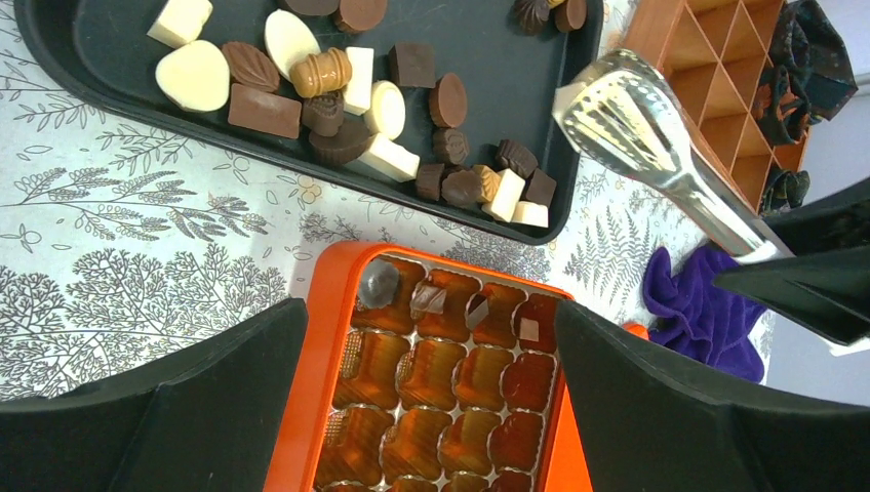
(1) Which horizontal direction, as seen in the wrist camera image, should the orange box at pixel [382, 327] be moved so it's aligned with the gripper?
Solution: Right.
(2) Taking the dark chocolate at pixel [264, 112] as the fixed target, in which direction, right or left, must the black tray at pixel [97, 55] travel within the frame?
Solution: Right.
(3) Quick check: is the end effector to the left of the fern-printed table covering at pixel [164, 233]? (yes/no)
Solution: No.
(4) In image coordinates, must the orange box at pixel [382, 327] move up or down to reach the black tray at pixel [97, 55]?
Solution: Up.
(5) To land on the fern-printed table covering at pixel [164, 233], should the orange box at pixel [382, 327] move up or down on screen?
Solution: Up.
